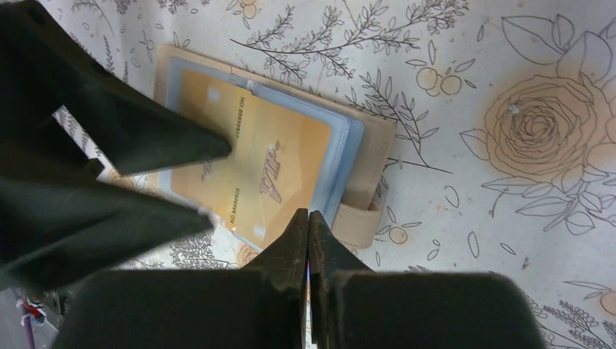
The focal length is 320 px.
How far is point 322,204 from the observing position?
0.160 m

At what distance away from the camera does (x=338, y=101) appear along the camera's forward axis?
158mm

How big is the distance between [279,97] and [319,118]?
27 millimetres

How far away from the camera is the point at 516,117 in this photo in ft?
0.411

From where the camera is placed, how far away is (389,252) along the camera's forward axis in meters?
0.164

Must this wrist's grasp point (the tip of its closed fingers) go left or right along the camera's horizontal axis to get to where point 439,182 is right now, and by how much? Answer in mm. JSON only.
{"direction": "right", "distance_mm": 60}

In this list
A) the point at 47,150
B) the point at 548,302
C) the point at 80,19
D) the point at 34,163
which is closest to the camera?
the point at 34,163

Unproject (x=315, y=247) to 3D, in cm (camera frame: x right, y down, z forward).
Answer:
(0.1, 2.1, 9.6)

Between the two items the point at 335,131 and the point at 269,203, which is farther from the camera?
the point at 269,203

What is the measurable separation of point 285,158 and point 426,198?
73 millimetres

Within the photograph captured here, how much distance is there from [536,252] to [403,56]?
0.102 m

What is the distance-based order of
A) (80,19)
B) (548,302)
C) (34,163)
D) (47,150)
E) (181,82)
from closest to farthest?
(34,163) < (548,302) < (47,150) < (181,82) < (80,19)

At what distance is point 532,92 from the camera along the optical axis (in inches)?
4.75

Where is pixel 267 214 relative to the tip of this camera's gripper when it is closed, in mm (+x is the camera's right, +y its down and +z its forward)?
(-24, 2, 30)

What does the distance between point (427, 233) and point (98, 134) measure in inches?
7.34

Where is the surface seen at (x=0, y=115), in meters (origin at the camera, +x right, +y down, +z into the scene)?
(-0.137, -0.027, 0.137)

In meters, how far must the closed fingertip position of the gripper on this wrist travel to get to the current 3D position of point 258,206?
0.043

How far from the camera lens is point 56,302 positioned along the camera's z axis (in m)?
0.369

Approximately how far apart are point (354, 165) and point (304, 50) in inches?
2.53

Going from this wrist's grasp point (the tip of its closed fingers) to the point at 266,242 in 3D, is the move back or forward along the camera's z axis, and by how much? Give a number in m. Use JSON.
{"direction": "forward", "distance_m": 0.036}

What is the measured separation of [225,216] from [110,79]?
0.098 meters

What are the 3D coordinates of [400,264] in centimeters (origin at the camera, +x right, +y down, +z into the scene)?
(4.7, 4.5, 16.3)

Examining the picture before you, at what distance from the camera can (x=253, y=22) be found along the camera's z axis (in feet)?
0.556

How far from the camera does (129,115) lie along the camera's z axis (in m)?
0.169

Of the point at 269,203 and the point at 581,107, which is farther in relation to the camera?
the point at 269,203

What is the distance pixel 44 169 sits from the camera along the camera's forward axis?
0.371ft

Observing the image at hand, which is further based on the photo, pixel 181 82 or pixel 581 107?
pixel 181 82
